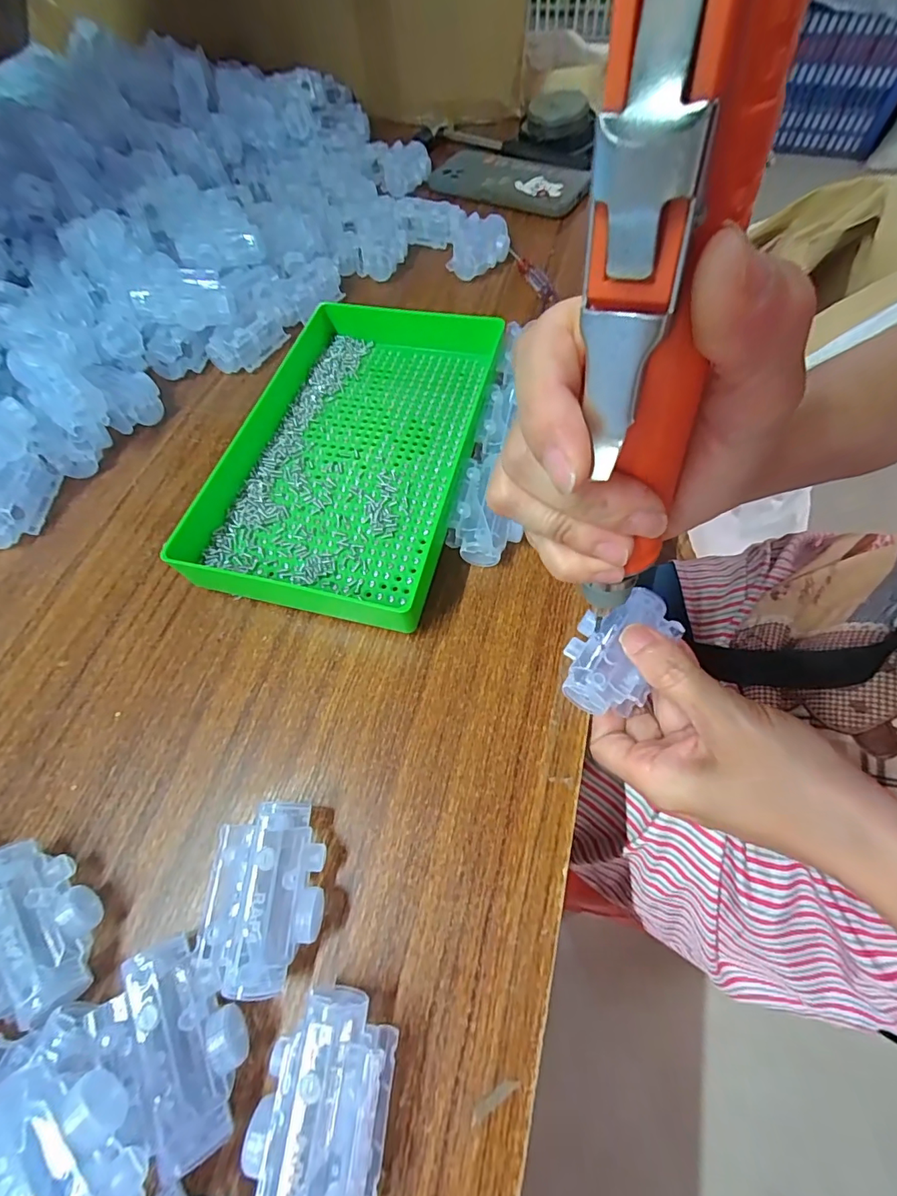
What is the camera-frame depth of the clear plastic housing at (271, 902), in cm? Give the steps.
Edge pixels: (283, 801), (247, 1002)
True size across the line of sight ≈ 8.9 cm
Size in the image = sqrt((283 - 247)^2 + (1002 - 801)^2) = 204 px
Focal length ≈ 470 px
Distance from the camera = focal length * true size / size in the image = 470 * 8.9 / 204 = 20.5 cm
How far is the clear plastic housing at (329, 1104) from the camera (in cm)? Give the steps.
Edge pixels: (334, 987), (306, 1195)
True size across the line of sight ≈ 7.7 cm
Size in the image = sqrt((334 - 306)^2 + (1195 - 987)^2) = 210 px
Distance from the camera = focal length * true size / size in the image = 470 * 7.7 / 210 = 17.2 cm
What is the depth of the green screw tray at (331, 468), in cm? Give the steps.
Edge pixels: (374, 306), (283, 607)
True size across the line of sight ≈ 21.4 cm
Size in the image = sqrt((374 - 283)^2 + (607 - 306)^2) = 314 px
Distance from the camera = focal length * true size / size in the image = 470 * 21.4 / 314 = 32.0 cm
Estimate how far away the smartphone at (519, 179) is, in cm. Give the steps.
Edge pixels: (434, 169), (584, 197)
True size across the line of sight ≈ 16.2 cm
Size in the image = sqrt((584 - 434)^2 + (197 - 169)^2) = 153 px
Distance from the camera = focal length * true size / size in the image = 470 * 16.2 / 153 = 49.8 cm
